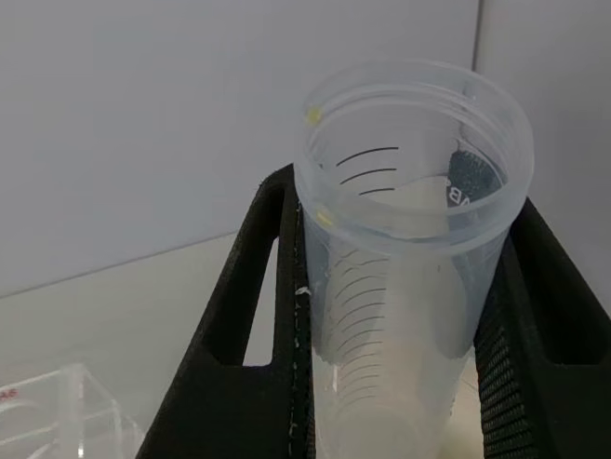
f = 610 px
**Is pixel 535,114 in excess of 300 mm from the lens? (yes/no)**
no

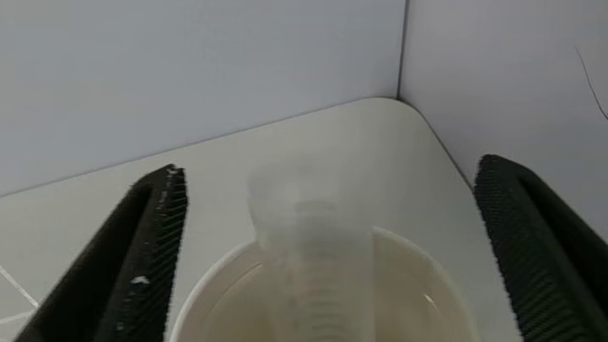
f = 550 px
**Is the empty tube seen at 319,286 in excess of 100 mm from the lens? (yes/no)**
yes

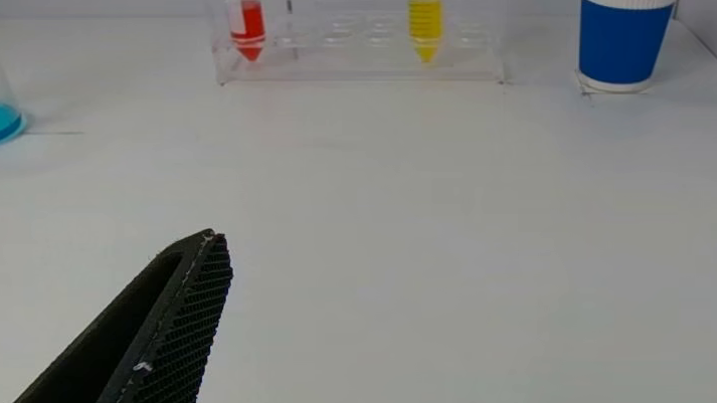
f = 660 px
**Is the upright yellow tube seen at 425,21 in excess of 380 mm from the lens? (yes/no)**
yes

